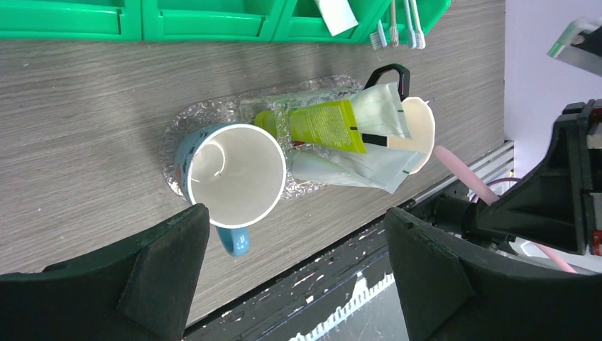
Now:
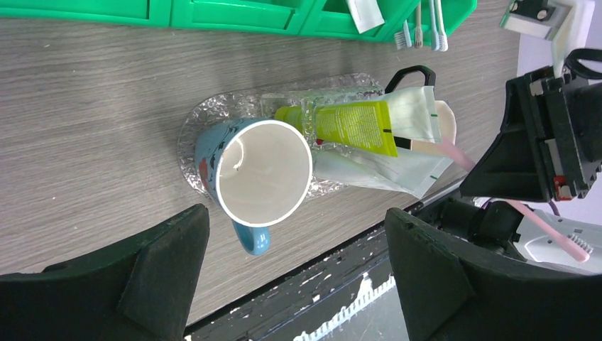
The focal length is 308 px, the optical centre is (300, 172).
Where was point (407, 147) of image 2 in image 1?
[384, 144]
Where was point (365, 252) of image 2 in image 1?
[358, 252]
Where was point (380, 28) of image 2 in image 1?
[354, 30]
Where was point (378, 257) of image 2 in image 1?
[372, 256]
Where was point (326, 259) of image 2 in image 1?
[317, 260]
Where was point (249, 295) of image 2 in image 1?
[240, 298]
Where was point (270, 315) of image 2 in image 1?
[263, 318]
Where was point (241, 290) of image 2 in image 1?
[231, 294]
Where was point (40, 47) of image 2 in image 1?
[19, 67]
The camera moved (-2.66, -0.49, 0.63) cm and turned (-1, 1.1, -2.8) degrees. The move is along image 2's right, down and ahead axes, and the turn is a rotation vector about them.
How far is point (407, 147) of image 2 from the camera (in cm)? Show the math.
In image 1: (384, 144)
Lens distortion: small
Without the rotation = (384, 144) rotated by (1, -1.1, 2.8) degrees = (379, 143)
Disparity in x = 379 - 407 = -28 px
Pixels from centre = 379 - 300 = 79 px
Depth = (focal length * move right - pixels from centre * move ahead) / disparity = (308 * (-2.66) - 79 * 0.63) / (-28) = (-819.28 - 49.77) / (-28) = -869.05 / (-28) = 31.0 cm
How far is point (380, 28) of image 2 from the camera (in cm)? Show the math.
In image 1: (354, 30)
Lens distortion: small
Without the rotation = (354, 30) rotated by (1, -1.1, 2.8) degrees = (355, 27)
Disparity in x = 355 - 380 = -25 px
Pixels from centre = 355 - 300 = 55 px
Depth = (focal length * move right - pixels from centre * move ahead) / disparity = (308 * (-2.66) - 55 * 0.63) / (-25) = (-819.28 - 34.65) / (-25) = -853.93 / (-25) = 34.2 cm
